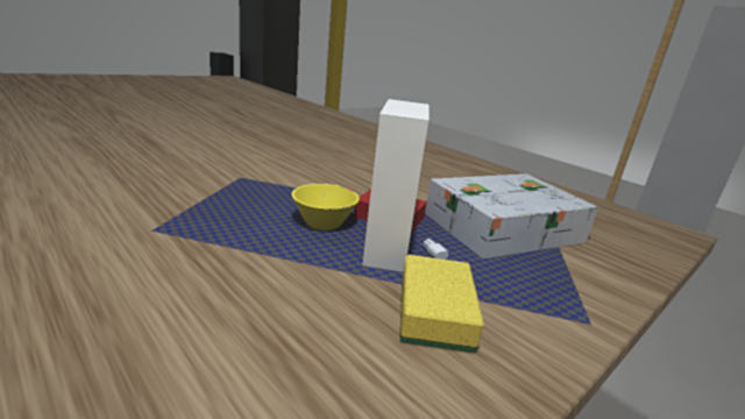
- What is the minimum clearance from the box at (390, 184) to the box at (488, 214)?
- approximately 6.7 cm
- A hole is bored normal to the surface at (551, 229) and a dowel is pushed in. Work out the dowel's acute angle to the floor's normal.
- approximately 90 deg
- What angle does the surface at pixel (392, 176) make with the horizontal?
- approximately 90 deg
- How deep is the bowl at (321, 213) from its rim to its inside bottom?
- approximately 3.8 cm
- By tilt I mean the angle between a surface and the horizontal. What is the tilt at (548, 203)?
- approximately 0 deg
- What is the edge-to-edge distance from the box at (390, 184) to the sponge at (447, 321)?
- approximately 1.5 cm
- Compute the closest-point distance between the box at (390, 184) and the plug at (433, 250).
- approximately 2.1 cm
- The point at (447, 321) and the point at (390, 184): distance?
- approximately 15.8 cm
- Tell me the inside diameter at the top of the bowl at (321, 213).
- approximately 8.3 cm
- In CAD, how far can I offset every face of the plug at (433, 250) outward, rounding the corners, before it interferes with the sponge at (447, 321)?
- approximately 5.2 cm
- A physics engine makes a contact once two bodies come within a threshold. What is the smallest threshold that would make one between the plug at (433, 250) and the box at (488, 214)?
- approximately 4.7 cm
